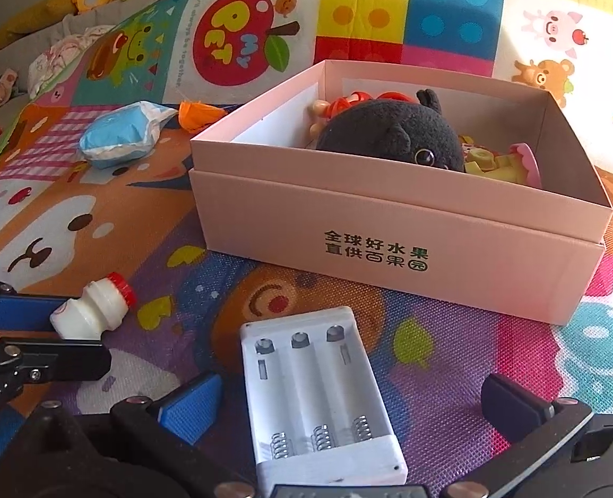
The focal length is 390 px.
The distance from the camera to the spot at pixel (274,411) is 13.4 centimetres.
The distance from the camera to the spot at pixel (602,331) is 15.4 centimetres.
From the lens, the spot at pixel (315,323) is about 15.7 centimetres away.
